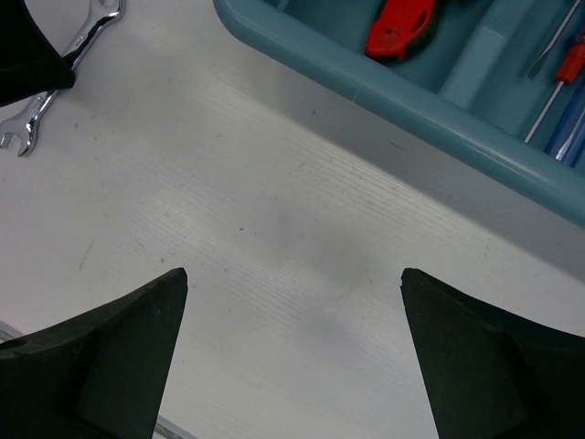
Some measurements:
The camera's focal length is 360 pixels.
Which of these is nearer to the robot's fingertips: the screwdriver @ column 568, row 73 or the teal tray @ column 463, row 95?
Answer:
teal tray
is the gripper right of the wrench
Return a boolean.
Answer:
True
how far do I still have to push forward to be even with the wrench
(Unit: centimetres) Leave out the unit.
Answer:
20.2
